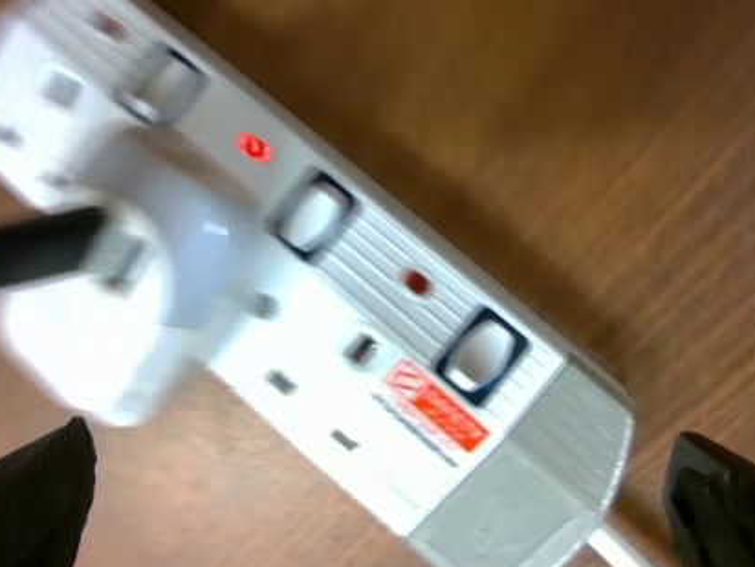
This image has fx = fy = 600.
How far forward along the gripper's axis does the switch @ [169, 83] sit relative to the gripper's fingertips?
8.8 centimetres

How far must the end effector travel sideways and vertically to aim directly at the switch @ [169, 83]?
left 5.6 centimetres, up 4.4 centimetres

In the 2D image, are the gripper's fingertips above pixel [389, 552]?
yes

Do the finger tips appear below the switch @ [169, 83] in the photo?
yes

